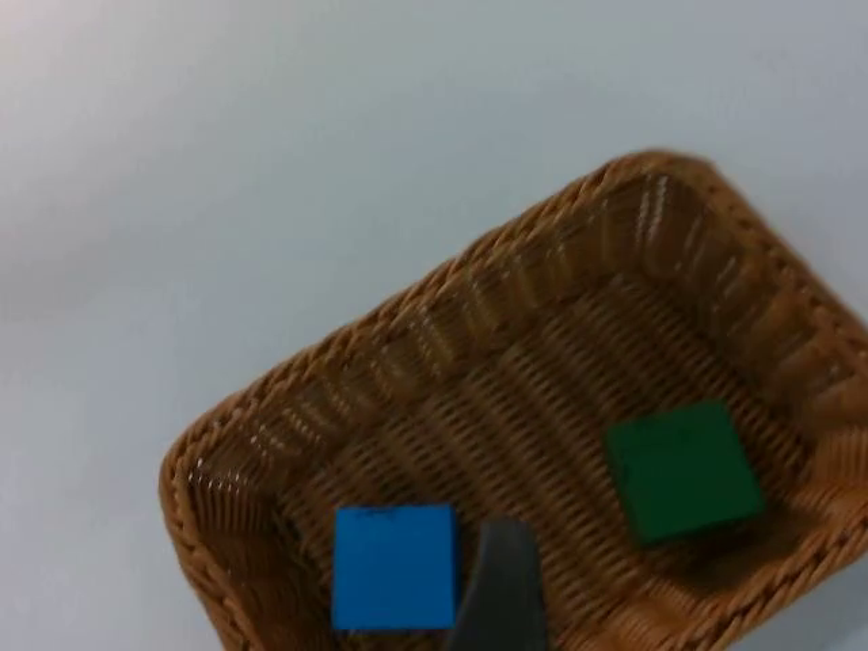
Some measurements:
Q1. To group a napkin with the green cube seen at 680,468, which side of the photo, left or right, should it be placed on?
A1. right

Q2. Does the green cube seen at 680,468 fall inside the right half of the frame?
A2. yes

Q3. Taking the top-left corner as the origin, which would have the minimum y pixel coordinate, the blue cube seen at 396,567 or the green cube seen at 680,468?
A3. the green cube

Q4. If the robot collected items in top-down order as shown in the photo, which of the green cube seen at 680,468 or the blue cube seen at 396,567 would be collected earlier?
A4. the green cube

